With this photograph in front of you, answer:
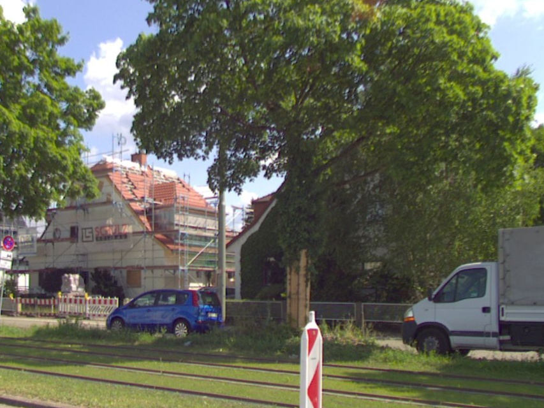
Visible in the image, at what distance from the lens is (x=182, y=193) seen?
41283 mm

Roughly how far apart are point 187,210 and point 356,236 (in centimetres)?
1348

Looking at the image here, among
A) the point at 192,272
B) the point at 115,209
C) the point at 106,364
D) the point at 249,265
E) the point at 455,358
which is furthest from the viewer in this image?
the point at 115,209

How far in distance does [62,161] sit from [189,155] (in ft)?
24.7

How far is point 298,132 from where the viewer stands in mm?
16614

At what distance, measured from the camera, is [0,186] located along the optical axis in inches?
1051

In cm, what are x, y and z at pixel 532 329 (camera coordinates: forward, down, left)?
(1395, 250, -516)

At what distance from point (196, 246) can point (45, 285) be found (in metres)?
10.1

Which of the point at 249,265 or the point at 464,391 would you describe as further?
the point at 249,265

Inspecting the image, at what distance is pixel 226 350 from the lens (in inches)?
599

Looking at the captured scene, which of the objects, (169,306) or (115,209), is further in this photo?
(115,209)

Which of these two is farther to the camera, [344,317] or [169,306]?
[344,317]

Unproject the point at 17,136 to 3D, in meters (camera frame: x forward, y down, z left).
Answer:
(22.52, -2.49, 9.32)

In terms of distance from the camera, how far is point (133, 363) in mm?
12828

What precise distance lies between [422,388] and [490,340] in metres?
4.59

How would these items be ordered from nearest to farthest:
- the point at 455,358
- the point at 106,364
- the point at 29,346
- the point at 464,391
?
the point at 464,391, the point at 106,364, the point at 455,358, the point at 29,346

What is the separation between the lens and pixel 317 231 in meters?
17.2

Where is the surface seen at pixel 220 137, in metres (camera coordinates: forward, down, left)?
(20.61, -2.05, 1.68)

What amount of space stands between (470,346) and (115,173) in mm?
28297

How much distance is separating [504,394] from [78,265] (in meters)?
34.5

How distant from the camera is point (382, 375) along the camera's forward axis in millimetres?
11709

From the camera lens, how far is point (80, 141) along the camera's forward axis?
27.8 meters

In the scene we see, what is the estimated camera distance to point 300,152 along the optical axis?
1688cm
